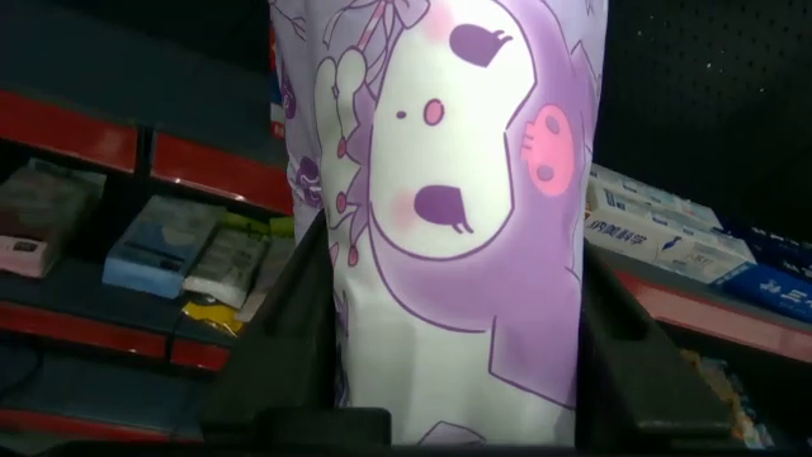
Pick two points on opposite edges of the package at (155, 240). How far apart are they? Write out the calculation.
Actual size ≈ 12.6 cm
Edges: (130, 227), (194, 262)
Size in pixels = √((194 - 130)² + (262 - 227)²) = 73 px
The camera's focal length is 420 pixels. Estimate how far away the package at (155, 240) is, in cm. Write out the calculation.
Depth = focal length · actual size / size in pixels = 420 · 12.6 / 73 = 72.5 cm
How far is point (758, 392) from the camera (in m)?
1.015
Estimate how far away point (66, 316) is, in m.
0.671
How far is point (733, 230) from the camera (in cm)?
52.0
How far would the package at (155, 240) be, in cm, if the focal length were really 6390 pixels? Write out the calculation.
Depth = focal length · actual size / size in pixels = 6390 · 12.6 / 73 = 1102.9 cm
